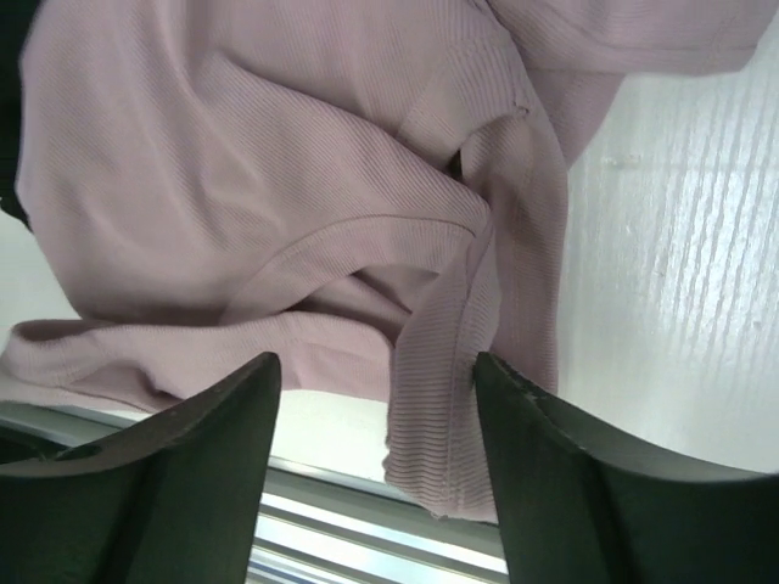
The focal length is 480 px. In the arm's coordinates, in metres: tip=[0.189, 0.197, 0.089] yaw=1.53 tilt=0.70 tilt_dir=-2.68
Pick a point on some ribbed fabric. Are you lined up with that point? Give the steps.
Ribbed fabric: at (236, 194)
Spot straight below the gripper: (384, 354)
Error right in the picture ≈ -0.086 m
Error up in the picture ≈ 0.047 m
Picture right, in the arm's axes = (cos(yaw), sin(yaw)) = (cos(1.53), sin(1.53)) = (0.041, 0.999)
Picture up, in the arm's axes = (-sin(yaw), cos(yaw)) = (-0.999, 0.041)
Move = error right × picture right + error up × picture up = -0.086 × (0.041, 0.999) + 0.047 × (-0.999, 0.041) = (-0.050, -0.084) m
Target = tip + move = (0.189, 0.197) + (-0.050, -0.084) = (0.139, 0.113) m
Distance to move = √((-0.050)² + (-0.084)²) = 0.098 m
Lined up (within 0.02 m)? 0.098 ≥ 0.02, so no
